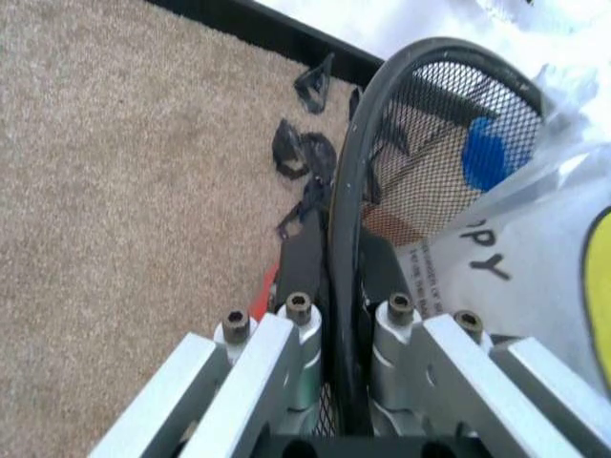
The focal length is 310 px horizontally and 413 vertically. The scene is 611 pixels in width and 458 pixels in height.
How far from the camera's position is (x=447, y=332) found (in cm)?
7.4

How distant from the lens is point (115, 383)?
28.4cm

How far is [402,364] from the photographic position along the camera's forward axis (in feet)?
0.279

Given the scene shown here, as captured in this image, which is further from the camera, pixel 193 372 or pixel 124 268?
pixel 124 268

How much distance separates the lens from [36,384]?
259 mm

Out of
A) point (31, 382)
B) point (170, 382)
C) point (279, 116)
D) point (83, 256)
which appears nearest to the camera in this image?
point (170, 382)

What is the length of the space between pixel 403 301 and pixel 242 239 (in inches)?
11.95

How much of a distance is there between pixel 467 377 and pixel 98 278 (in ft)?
1.081

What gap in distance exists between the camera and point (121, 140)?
336 millimetres

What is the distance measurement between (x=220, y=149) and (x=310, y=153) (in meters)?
0.131

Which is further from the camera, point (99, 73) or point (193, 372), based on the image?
point (99, 73)

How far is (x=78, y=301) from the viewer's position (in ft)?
0.935

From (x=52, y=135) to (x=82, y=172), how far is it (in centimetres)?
3.9

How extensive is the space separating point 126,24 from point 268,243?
0.854 ft

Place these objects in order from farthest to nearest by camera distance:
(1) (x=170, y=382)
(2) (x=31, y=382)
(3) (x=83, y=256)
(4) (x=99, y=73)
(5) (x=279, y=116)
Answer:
(5) (x=279, y=116) → (4) (x=99, y=73) → (3) (x=83, y=256) → (2) (x=31, y=382) → (1) (x=170, y=382)

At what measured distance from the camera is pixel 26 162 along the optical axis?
0.957 ft

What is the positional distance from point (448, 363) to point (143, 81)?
1.304 feet

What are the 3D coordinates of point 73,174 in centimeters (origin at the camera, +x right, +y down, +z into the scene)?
(-23.2, -4.3, 30.7)

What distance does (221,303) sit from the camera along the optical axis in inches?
13.64

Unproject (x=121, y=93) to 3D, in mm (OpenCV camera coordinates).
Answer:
(-206, -118, 346)

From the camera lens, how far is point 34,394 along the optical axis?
10.11 inches

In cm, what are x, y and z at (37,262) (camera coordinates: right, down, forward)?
(-24.2, 2.1, 27.8)
